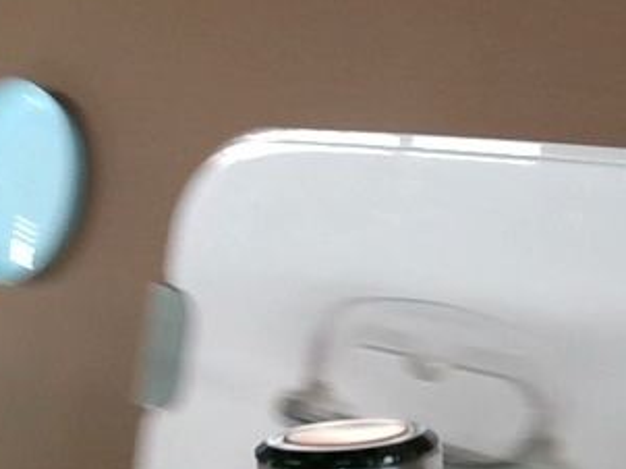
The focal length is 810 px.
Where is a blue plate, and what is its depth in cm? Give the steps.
Location: (15, 173)
Endpoints: (15, 79), (15, 283)
Apparent size = 283 − 79 = 204 px
Physical size ≈ 18.9 cm
Depth = focal length × physical size / apparent size = 810 × 18.9 / 204 = 75.0 cm
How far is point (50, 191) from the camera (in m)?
0.707
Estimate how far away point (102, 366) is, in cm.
67.7
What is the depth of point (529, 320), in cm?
31.9
